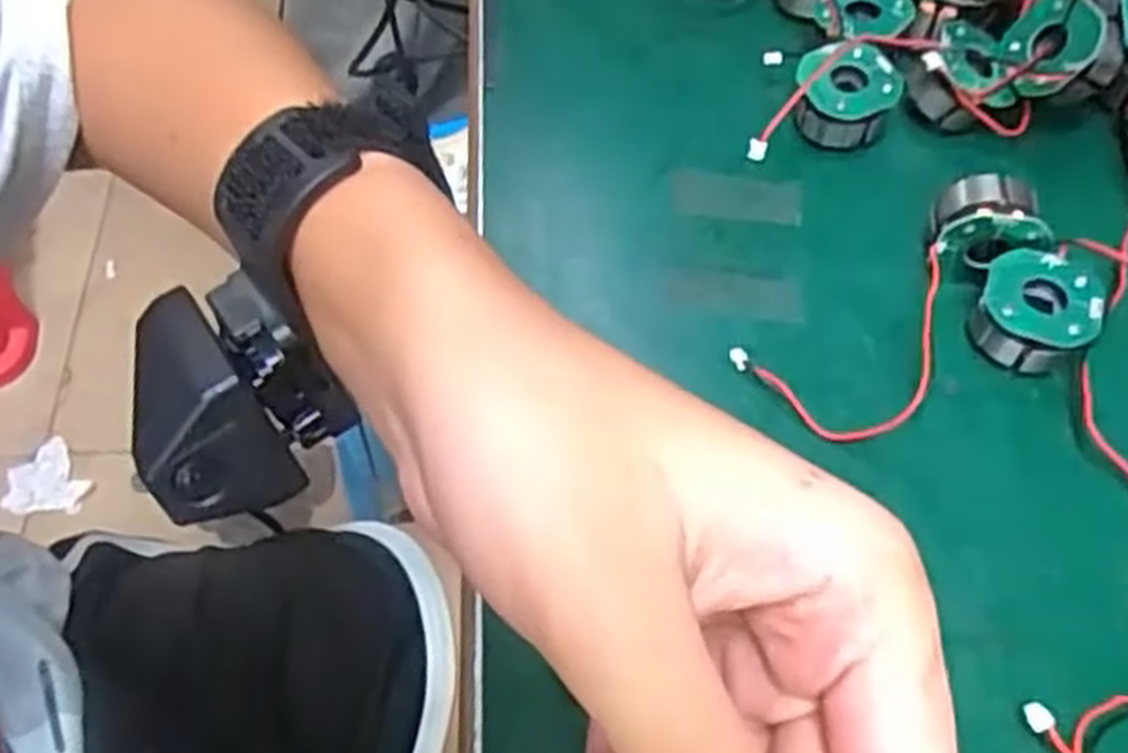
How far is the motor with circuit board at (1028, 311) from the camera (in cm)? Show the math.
Opposite edges: (972, 311), (1106, 311)
Physical size ≈ 3.8 cm
Size in pixels = 1106 − 972 = 134 px
Focal length ≈ 1030 px
Depth = focal length × physical size / size in pixels = 1030 × 3.8 / 134 = 29.2 cm
